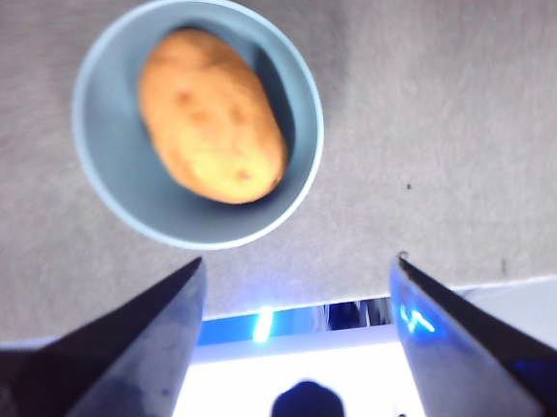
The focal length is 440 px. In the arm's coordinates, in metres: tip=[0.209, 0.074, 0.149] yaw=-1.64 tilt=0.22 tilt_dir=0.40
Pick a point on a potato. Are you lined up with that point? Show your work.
Potato: at (217, 139)
Where the gripper would land: (323, 186)
Gap right in the picture ≈ -0.047 m
Gap up in the picture ≈ 0.034 m
Picture right, in the arm's axes = (cos(yaw), sin(yaw)) = (cos(-1.64), sin(-1.64)) = (-0.069, -0.998)
Picture up, in the arm's axes = (-sin(yaw), cos(yaw)) = (0.998, -0.069)
Move = gap right · picture right + gap up · picture up = -0.047 · (-0.069, -0.998) + 0.034 · (0.998, -0.069) = (0.037, 0.045) m
Target = tip + move = (0.209, 0.074) + (0.037, 0.045) = (0.246, 0.119) m
Distance to move = √(0.037² + 0.045²) = 0.058 m
Lined up (within 0.02 m)? 0.058 ≥ 0.02, so no
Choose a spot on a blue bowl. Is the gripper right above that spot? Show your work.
Blue bowl: at (124, 170)
Where the gripper would land: (323, 186)
Gap right in the picture ≈ -0.103 m
Gap up in the picture ≈ 0.014 m
Picture right, in the arm's axes = (cos(yaw), sin(yaw)) = (cos(-1.64), sin(-1.64)) = (-0.069, -0.998)
Picture up, in the arm's axes = (-sin(yaw), cos(yaw)) = (0.998, -0.069)
Move = gap right · picture right + gap up · picture up = -0.103 · (-0.069, -0.998) + 0.014 · (0.998, -0.069) = (0.021, 0.102) m
Target = tip + move = (0.209, 0.074) + (0.021, 0.102) = (0.230, 0.176) m
Distance to move = √(0.021² + 0.102²) = 0.104 m
Lined up (within 0.02 m)? 0.104 ≥ 0.02, so no
